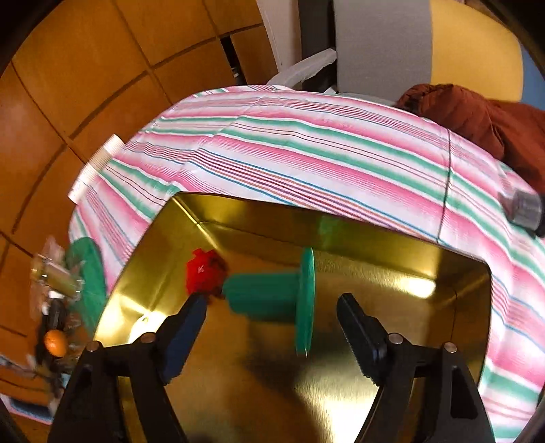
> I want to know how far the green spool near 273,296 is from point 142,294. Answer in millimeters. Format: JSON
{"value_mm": 141}
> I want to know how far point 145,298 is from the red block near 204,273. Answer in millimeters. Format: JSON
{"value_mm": 80}
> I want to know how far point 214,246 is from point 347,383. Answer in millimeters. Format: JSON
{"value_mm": 169}
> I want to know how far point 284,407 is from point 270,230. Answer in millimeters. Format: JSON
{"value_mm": 144}
